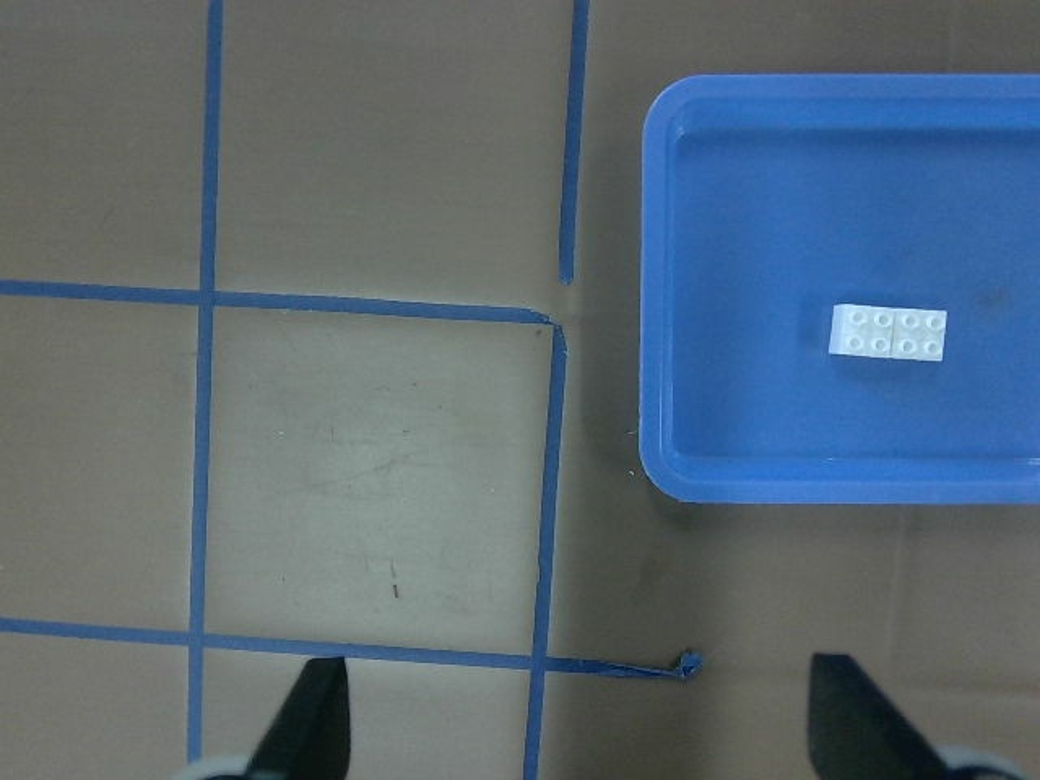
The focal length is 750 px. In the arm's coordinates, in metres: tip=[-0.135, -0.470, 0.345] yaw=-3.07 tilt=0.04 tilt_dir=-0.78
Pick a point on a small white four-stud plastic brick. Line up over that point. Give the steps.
Small white four-stud plastic brick: at (865, 332)
Spot straight below the gripper: (557, 438)
Error right in the image: about 0.196 m
Error up in the image: about 0.070 m
Image right, in the arm's axes = (cos(yaw), sin(yaw)) = (cos(-3.07), sin(-3.07)) = (-0.997, -0.072)
Image up, in the arm's axes = (-sin(yaw), cos(yaw)) = (0.072, -0.997)
Move = error right * image right + error up * image up = 0.196 * (-0.997, -0.072) + 0.070 * (0.072, -0.997) = (-0.190, -0.084) m
Target = tip + move = (-0.135, -0.470) + (-0.190, -0.084) = (-0.325, -0.554) m
Distance to move = sqrt((-0.190)^2 + (-0.084)^2) = 0.208 m
Lined up already (within 0.02 m)? 0.208 >= 0.02, so no
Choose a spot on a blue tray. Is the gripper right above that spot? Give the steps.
Blue tray: at (803, 194)
Spot straight below the gripper: (557, 438)
Error right in the image: about 0.162 m
Error up in the image: about 0.161 m
Image right, in the arm's axes = (cos(yaw), sin(yaw)) = (cos(-3.07), sin(-3.07)) = (-0.997, -0.072)
Image up, in the arm's axes = (-sin(yaw), cos(yaw)) = (0.072, -0.997)
Move = error right * image right + error up * image up = 0.162 * (-0.997, -0.072) + 0.161 * (0.072, -0.997) = (-0.150, -0.172) m
Target = tip + move = (-0.135, -0.470) + (-0.150, -0.172) = (-0.285, -0.642) m
Distance to move = sqrt((-0.150)^2 + (-0.172)^2) = 0.228 m
Lined up (within 0.02 m)? 0.228 >= 0.02, so no
